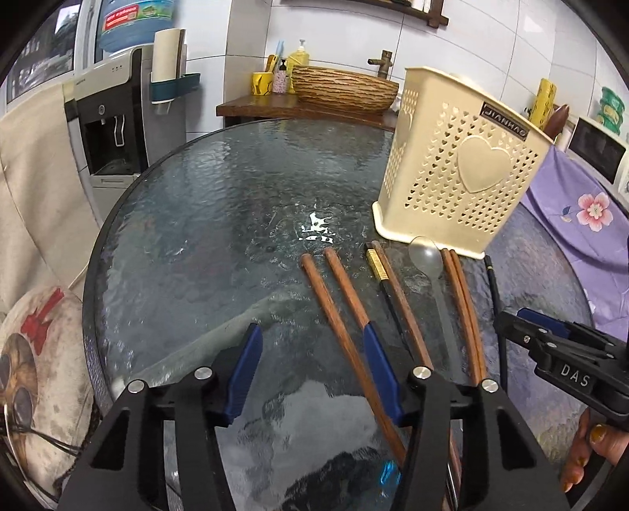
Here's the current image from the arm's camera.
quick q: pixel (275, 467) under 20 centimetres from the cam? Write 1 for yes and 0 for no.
1
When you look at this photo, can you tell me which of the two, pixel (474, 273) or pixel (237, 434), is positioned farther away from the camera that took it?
pixel (474, 273)
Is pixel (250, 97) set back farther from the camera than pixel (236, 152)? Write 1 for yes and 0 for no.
1
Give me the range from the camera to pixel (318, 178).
29.1 centimetres
